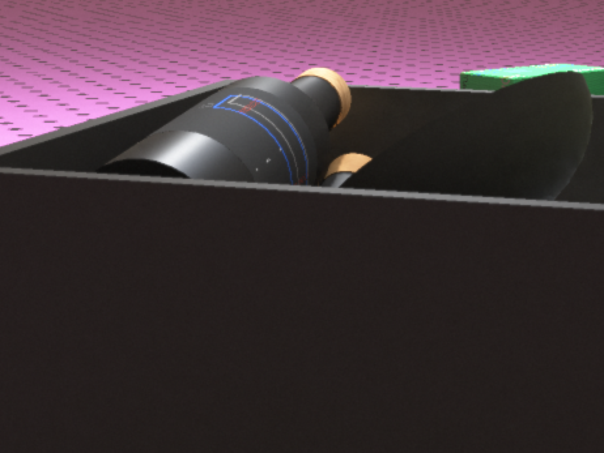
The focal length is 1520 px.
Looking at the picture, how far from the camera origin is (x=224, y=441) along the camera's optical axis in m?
0.485

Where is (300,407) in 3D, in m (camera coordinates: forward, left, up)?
(0.476, 0.001, -0.057)

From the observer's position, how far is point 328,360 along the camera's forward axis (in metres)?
0.470

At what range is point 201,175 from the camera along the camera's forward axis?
51.9 cm

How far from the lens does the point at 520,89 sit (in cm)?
55.0

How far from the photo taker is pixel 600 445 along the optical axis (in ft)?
1.479

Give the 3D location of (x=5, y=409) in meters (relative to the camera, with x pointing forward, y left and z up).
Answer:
(0.505, 0.098, -0.061)

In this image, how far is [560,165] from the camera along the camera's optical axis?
57.0 cm

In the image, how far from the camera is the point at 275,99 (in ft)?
2.014

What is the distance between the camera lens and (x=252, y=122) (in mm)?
582

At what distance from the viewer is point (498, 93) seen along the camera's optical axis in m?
0.547

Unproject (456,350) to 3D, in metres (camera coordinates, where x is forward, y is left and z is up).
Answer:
(0.458, -0.047, -0.037)
